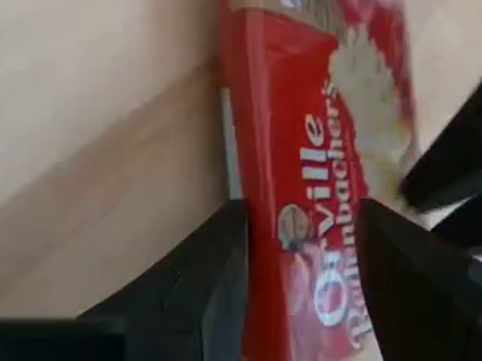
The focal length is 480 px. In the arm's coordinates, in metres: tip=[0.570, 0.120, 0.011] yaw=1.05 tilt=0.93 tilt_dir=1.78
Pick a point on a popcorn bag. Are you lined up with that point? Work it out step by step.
Popcorn bag: pixel (315, 55)
Spot straight below the gripper: (296, 215)
Gap right in the image ≈ 0.010 m
Gap up in the image ≈ 0.043 m
Image right, in the arm's axes = (cos(yaw), sin(yaw)) = (cos(1.05), sin(1.05)) = (0.498, 0.867)
Image up, in the arm's axes = (-sin(yaw), cos(yaw)) = (-0.867, 0.498)
Move = gap right · image right + gap up · image up = 0.010 · (0.498, 0.867) + 0.043 · (-0.867, 0.498) = (-0.032, 0.030) m
Target = tip + move = (0.570, 0.120) + (-0.032, 0.030) = (0.538, 0.150) m
Length of the move = √((-0.032)² + 0.030²) = 0.044 m
Lined up (within 0.02 m)? 0.044 ≥ 0.02, so no
